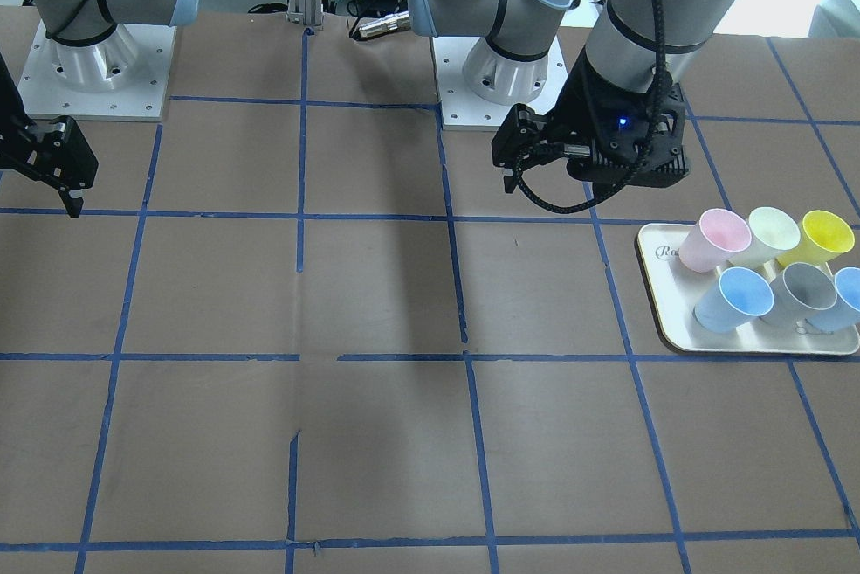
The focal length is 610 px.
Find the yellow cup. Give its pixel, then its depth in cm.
(823, 235), 93.4 cm
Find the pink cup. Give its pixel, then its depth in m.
(718, 232), 0.934 m
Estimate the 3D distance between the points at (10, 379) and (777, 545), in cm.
101.2
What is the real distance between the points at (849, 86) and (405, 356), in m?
1.05
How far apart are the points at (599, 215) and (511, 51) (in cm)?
30.9
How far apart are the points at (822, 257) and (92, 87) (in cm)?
119.8
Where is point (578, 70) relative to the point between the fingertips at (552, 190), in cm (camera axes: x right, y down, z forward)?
-2.4, -7.9, -13.2
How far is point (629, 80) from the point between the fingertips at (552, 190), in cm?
18.6
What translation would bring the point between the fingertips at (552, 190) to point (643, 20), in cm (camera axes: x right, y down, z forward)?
-1.1, -8.6, -21.6
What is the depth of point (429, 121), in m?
1.08
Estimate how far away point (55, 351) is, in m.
0.84
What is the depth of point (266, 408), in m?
0.82
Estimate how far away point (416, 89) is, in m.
1.12
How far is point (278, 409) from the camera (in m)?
0.82
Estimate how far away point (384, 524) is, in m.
0.75
